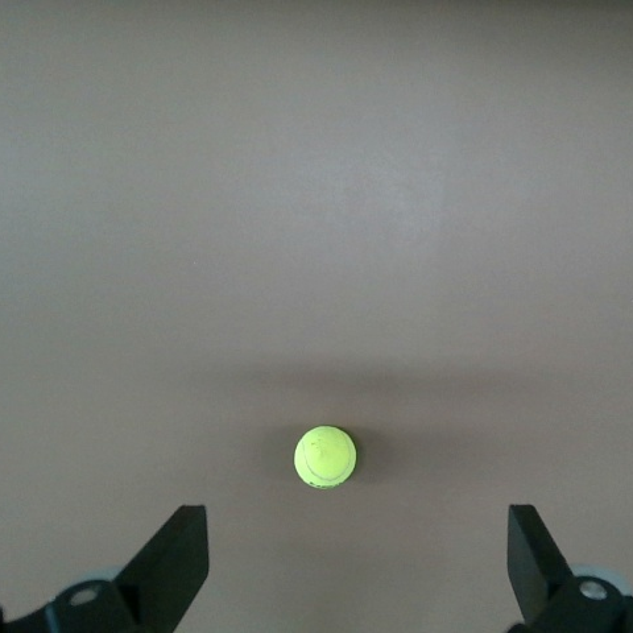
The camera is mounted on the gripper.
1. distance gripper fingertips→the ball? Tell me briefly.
My estimate: 14.9 inches.
